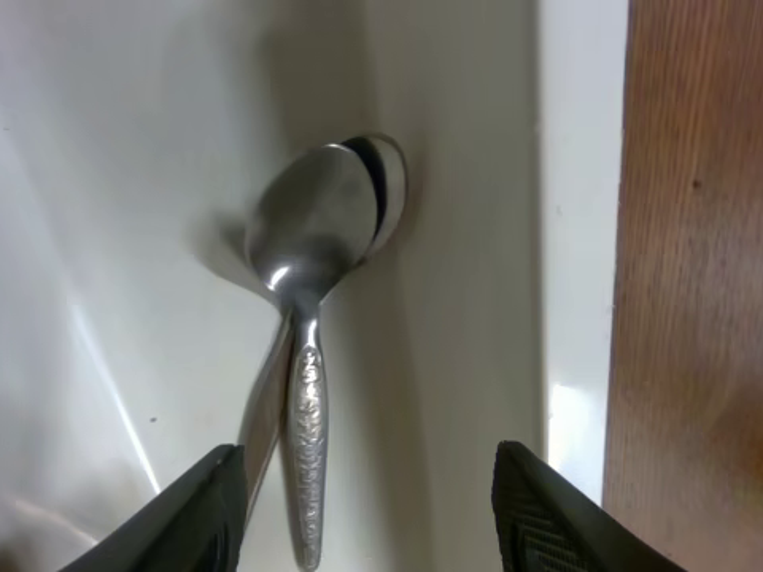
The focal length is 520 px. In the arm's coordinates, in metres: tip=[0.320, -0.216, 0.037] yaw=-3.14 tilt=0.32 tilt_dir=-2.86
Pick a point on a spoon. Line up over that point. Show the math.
Spoon: at (310, 235)
Spot straight below the gripper: (322, 368)
Gap right in the picture ≈ -0.003 m
Gap up in the picture ≈ 0.036 m
Picture right, in the arm's axes = (cos(yaw), sin(yaw)) = (cos(-3.14), sin(-3.14)) = (-1.000, -0.002)
Picture up, in the arm's axes = (-sin(yaw), cos(yaw)) = (0.002, -1.000)
Move = gap right × picture right + gap up × picture up = -0.003 × (-1.000, -0.002) + 0.036 × (0.002, -1.000) = (0.003, -0.036) m
New position = tip + move = (0.320, -0.216) + (0.003, -0.036) = (0.323, -0.252) m
Distance to move = √(0.003² + (-0.036)²) = 0.036 m
Lined up before moving (within 0.02 m)? 0.036 ≥ 0.02, so no
